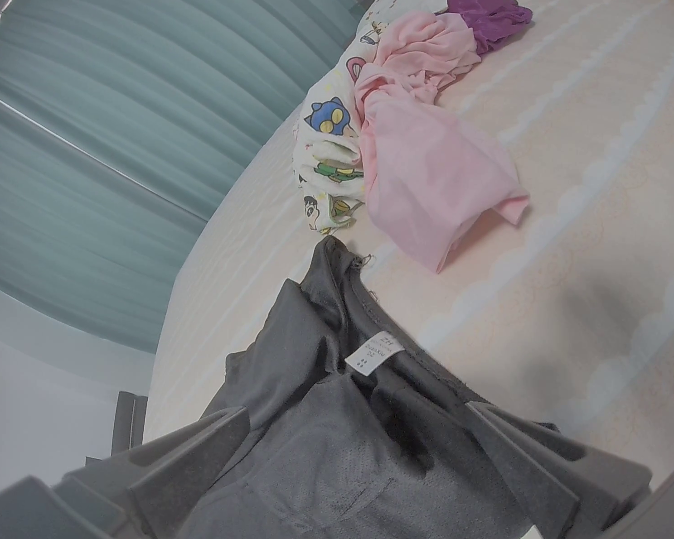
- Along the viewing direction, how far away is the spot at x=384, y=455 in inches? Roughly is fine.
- 3 inches
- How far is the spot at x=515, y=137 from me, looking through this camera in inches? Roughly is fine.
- 5 inches
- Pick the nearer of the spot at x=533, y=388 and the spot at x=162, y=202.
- the spot at x=533, y=388
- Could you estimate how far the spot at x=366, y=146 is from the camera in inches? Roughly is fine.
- 7 inches
